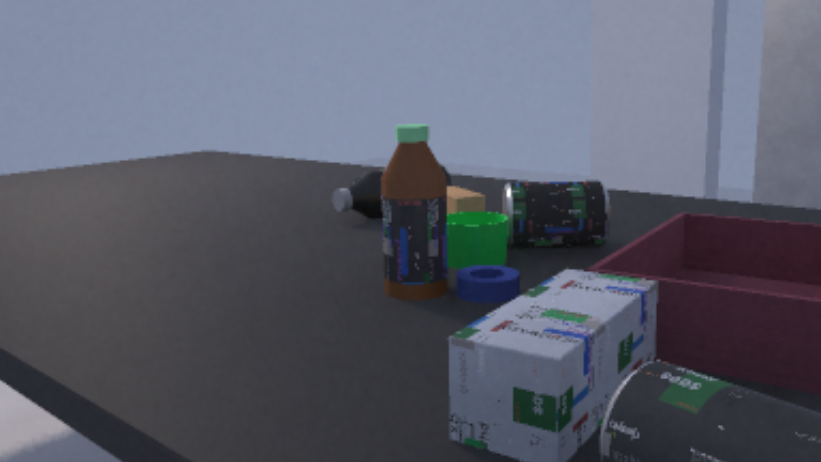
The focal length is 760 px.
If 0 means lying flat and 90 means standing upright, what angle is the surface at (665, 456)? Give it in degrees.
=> 73°
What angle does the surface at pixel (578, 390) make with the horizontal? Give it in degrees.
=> 90°
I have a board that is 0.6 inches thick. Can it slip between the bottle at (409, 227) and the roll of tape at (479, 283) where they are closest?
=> no
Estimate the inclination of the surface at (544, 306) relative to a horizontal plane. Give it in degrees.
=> 0°
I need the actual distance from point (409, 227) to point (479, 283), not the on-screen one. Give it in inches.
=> 3.1 inches
